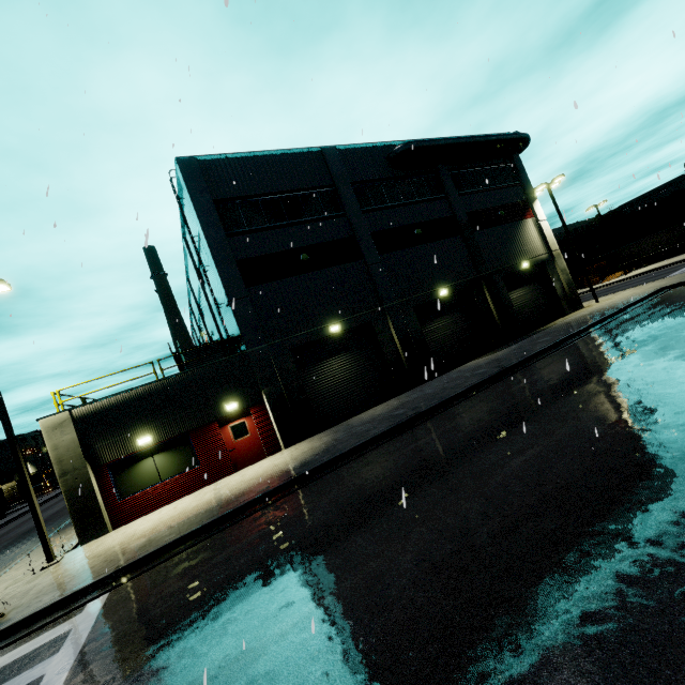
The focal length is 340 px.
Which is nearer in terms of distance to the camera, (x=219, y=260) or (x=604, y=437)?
(x=604, y=437)

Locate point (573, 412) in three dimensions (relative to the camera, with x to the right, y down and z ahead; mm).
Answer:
(5498, 1671, 8164)

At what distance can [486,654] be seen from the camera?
3.29m

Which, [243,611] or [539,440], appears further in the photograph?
[539,440]

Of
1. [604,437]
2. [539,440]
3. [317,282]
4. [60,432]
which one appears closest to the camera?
[604,437]

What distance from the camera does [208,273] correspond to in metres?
20.4

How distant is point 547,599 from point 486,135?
28208 millimetres

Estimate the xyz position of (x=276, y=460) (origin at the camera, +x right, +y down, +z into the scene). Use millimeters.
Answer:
(-2722, 4891, 14164)

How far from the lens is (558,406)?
8.95 metres

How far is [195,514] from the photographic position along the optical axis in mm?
10914

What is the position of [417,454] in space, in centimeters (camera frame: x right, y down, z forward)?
(207, 306, 938)

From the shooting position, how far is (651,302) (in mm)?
18984

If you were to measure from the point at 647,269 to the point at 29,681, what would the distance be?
56413 millimetres

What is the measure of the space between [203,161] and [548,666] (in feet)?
67.8

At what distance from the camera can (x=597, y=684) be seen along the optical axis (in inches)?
107

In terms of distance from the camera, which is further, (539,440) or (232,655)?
(539,440)

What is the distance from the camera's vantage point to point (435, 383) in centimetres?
1802

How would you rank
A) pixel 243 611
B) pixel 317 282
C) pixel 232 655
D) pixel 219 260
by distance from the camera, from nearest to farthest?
1. pixel 232 655
2. pixel 243 611
3. pixel 219 260
4. pixel 317 282

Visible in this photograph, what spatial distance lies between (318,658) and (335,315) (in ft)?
50.3

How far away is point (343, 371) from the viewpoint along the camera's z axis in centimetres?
1830

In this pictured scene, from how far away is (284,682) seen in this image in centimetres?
385

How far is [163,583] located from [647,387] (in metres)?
11.8

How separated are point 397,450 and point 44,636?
9.03 metres
